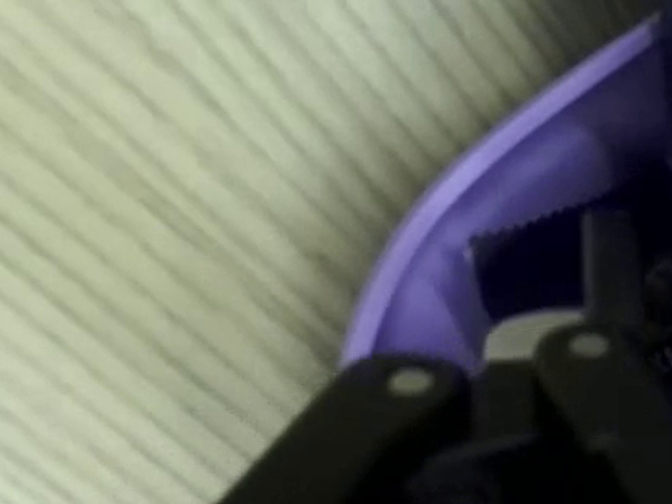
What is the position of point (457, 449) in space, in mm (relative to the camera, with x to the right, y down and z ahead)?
(12, 19, 118)

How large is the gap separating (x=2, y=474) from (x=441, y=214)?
84 millimetres

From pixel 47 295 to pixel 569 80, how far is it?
93 mm

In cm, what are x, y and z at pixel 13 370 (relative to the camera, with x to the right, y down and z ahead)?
(-5.1, 1.9, 21.0)

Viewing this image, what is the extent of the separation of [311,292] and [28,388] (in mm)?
48

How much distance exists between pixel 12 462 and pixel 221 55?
7.5 centimetres

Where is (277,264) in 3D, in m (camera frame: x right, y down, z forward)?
(-0.010, 0.002, 0.217)

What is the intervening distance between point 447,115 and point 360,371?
10.5 centimetres

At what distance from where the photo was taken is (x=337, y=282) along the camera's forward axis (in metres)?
0.220

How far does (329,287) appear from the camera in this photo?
0.220 meters

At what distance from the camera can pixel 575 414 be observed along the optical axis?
0.111 meters

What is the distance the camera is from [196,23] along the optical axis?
206mm

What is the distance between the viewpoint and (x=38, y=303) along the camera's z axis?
0.686 ft

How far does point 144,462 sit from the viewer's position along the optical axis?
218mm

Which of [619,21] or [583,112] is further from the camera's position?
[619,21]

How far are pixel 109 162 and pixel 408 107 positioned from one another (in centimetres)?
5.2

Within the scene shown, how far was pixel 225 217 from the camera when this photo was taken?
0.213 meters

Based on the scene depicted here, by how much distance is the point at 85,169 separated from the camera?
0.207m

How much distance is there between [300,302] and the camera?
0.219 metres
